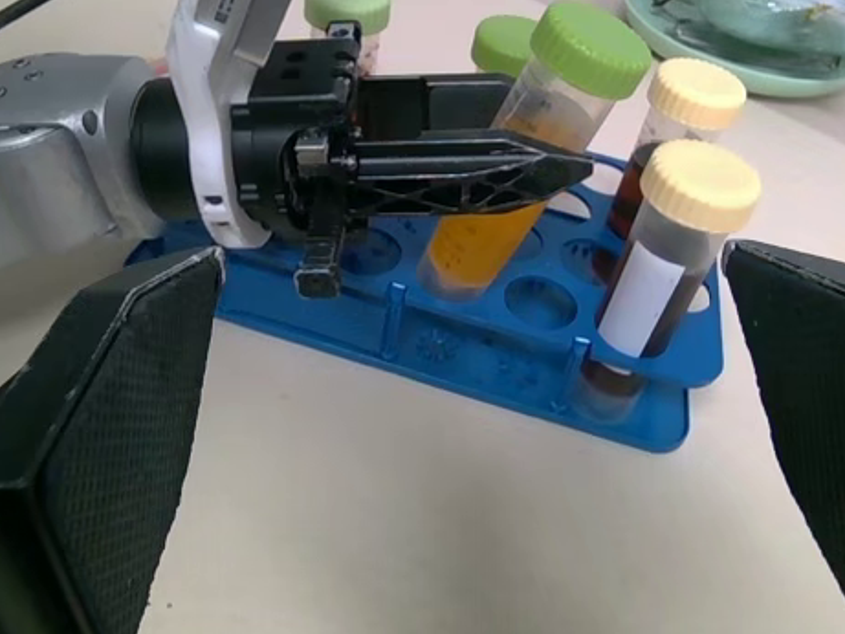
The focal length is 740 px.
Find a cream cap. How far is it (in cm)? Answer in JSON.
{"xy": [695, 182], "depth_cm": 21.3}
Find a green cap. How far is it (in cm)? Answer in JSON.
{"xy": [581, 43], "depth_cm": 19.8}
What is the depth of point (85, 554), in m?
0.063
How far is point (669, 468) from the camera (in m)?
0.273
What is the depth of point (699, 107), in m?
0.259
